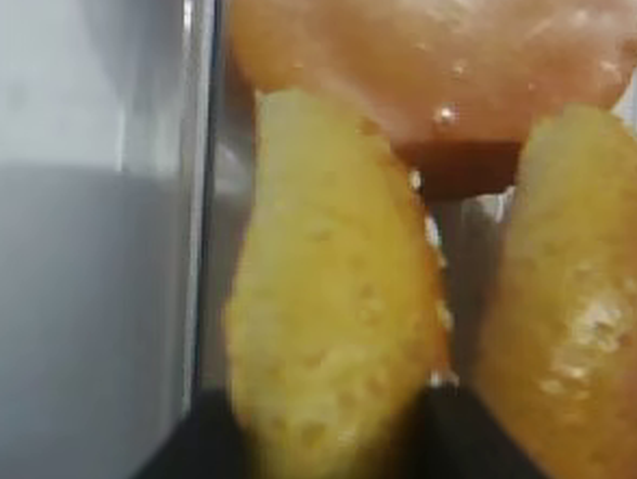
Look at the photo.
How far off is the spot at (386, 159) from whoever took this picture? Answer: Around 0.130 m
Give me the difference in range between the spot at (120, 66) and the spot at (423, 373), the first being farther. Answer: Around 0.074 m
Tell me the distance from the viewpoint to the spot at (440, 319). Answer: Around 0.122 m
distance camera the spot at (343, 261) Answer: Around 0.112 m
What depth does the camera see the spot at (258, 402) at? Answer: Around 0.105 m
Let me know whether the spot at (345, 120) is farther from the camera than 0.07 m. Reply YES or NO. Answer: YES
